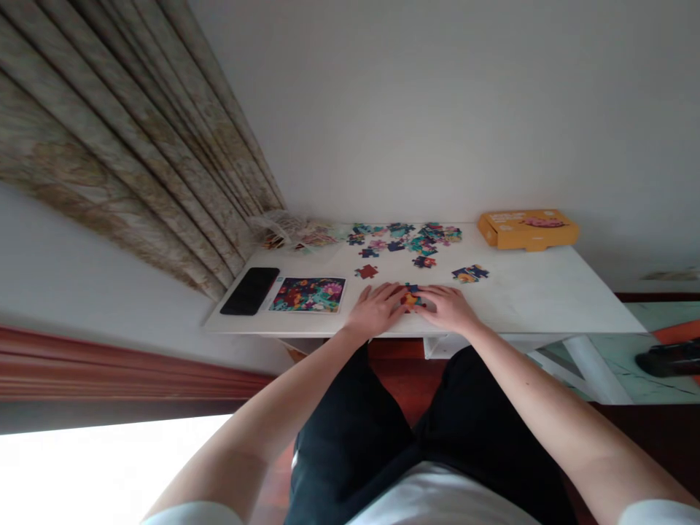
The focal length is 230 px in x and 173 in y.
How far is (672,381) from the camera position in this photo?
0.463 meters

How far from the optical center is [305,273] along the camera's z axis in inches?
24.08

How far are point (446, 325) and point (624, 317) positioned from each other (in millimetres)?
375

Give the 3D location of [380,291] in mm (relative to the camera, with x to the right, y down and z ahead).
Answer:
(69, 85, 488)

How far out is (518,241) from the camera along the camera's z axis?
1.772 feet

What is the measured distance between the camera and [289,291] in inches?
22.72

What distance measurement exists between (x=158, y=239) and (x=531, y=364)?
62.7 cm

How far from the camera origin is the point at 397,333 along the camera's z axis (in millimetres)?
442

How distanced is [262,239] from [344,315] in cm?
41.0

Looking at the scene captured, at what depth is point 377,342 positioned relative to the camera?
3.661 feet

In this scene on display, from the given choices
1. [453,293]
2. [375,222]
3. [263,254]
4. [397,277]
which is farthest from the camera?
[375,222]

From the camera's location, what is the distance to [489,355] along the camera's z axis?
0.332m

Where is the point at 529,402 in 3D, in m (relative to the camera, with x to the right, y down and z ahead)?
(0.243, 0.253, 0.268)

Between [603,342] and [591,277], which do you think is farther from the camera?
[603,342]

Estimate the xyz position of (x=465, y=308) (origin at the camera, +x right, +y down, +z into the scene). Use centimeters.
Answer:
(22.6, 12.0, 41.0)

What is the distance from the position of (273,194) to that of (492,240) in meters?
0.629

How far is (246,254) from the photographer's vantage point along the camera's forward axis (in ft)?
2.191

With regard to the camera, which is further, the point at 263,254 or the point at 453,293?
the point at 263,254

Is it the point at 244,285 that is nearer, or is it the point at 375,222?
the point at 244,285

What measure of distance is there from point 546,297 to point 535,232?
0.784ft

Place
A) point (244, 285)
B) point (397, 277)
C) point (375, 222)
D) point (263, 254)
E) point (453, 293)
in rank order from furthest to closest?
point (375, 222), point (263, 254), point (244, 285), point (397, 277), point (453, 293)

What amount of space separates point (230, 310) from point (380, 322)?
0.348 meters

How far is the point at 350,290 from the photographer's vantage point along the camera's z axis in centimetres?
54.7
